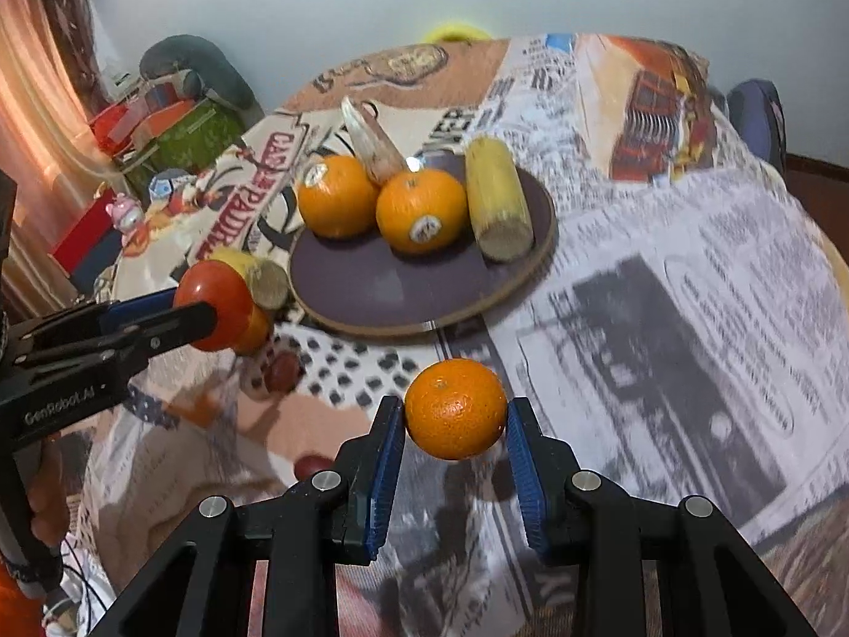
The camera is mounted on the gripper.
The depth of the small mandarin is 11.0 cm.
